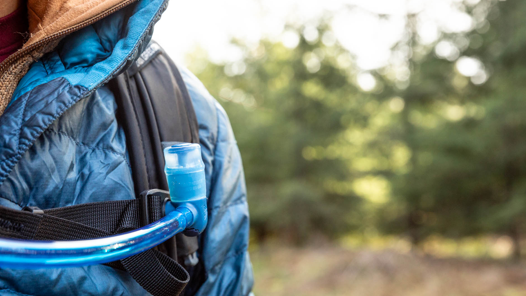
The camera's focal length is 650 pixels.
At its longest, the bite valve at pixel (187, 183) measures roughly 77 mm.
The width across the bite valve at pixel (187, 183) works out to 31 mm.
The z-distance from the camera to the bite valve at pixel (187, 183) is 546 mm.
